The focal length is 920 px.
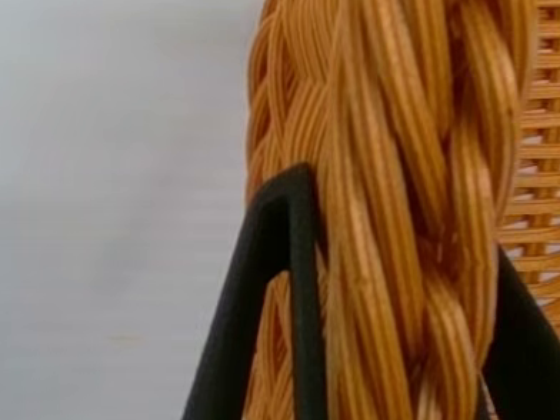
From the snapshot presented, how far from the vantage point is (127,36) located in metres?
0.24

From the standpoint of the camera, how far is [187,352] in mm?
260

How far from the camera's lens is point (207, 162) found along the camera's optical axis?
0.26 m

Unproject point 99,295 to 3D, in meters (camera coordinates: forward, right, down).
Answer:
(0.243, -0.047, 0.023)

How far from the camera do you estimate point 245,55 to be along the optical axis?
0.26 m

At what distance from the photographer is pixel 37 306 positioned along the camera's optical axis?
234mm

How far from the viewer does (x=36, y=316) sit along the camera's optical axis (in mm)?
235

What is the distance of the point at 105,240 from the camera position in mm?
242

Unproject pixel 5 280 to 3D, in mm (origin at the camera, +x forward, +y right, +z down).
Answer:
(229, -68, 18)

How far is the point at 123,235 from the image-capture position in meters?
0.24

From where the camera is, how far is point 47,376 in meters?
0.24
